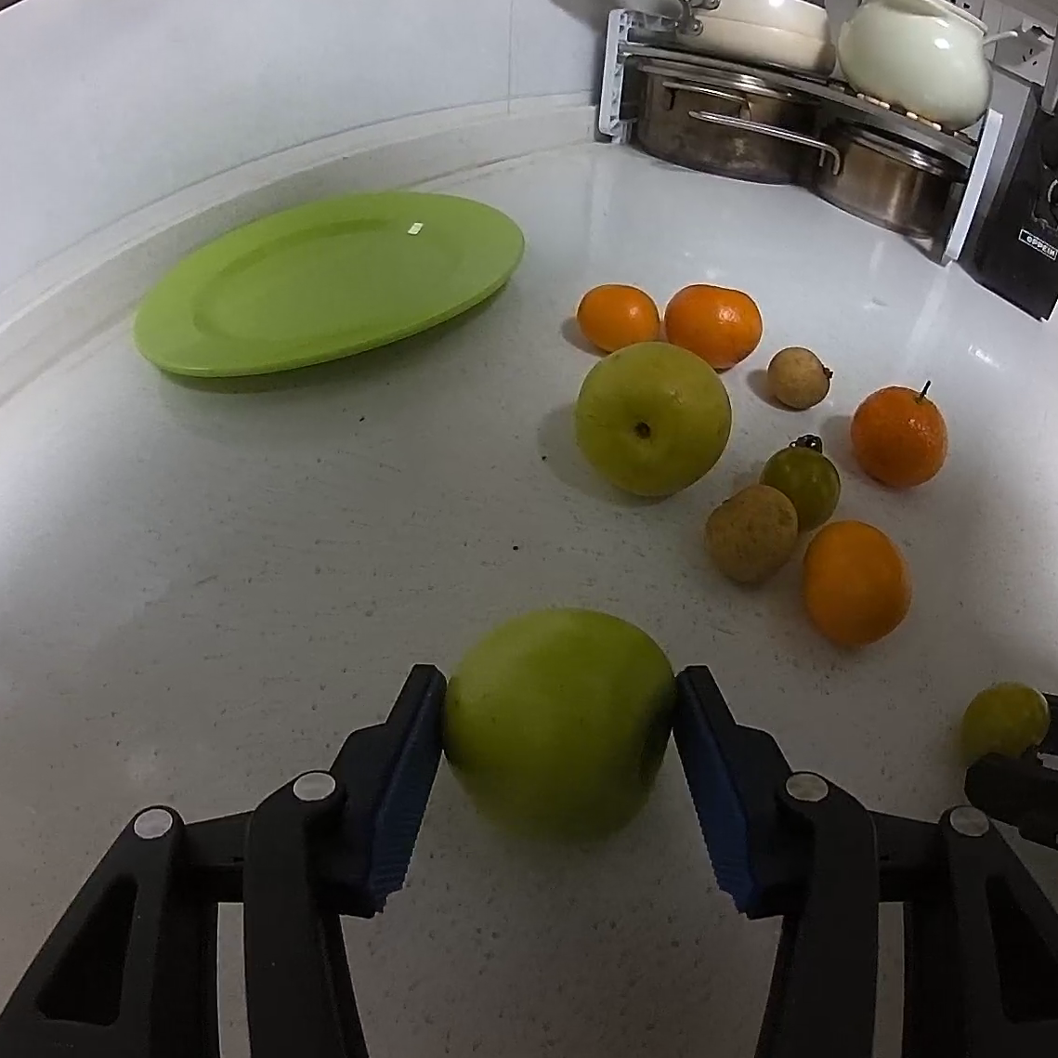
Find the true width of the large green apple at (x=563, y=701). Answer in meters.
0.044 meters.

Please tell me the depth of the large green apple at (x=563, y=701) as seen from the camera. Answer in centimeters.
9.6 centimeters.

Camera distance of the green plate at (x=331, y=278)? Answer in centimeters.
28.3 centimeters.

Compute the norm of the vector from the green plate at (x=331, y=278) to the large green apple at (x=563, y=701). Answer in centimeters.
28.7 centimeters.

